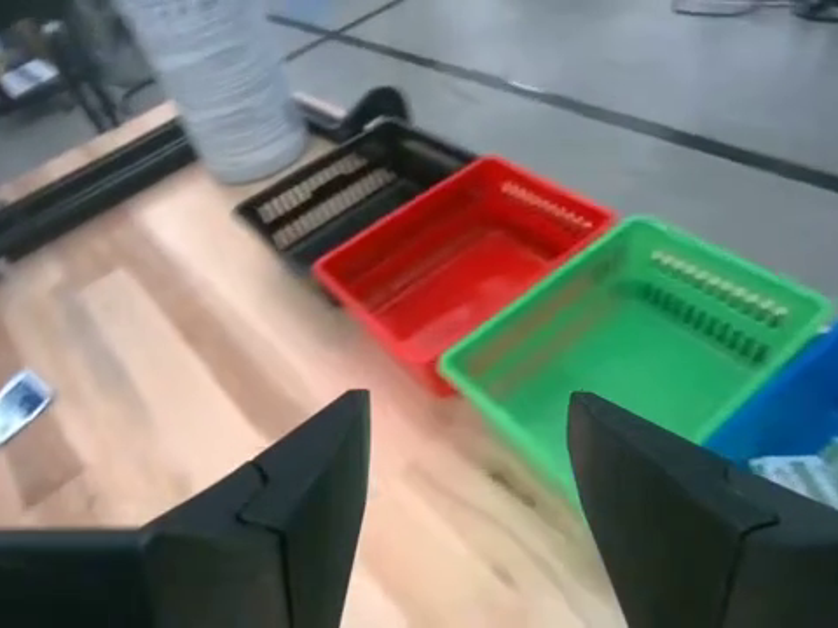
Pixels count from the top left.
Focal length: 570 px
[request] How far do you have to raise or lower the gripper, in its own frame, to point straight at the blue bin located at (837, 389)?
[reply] 7.3 centimeters down.
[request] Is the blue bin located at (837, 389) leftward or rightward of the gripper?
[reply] Right.
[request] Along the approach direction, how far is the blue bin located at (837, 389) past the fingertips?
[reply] 14.6 centimeters.
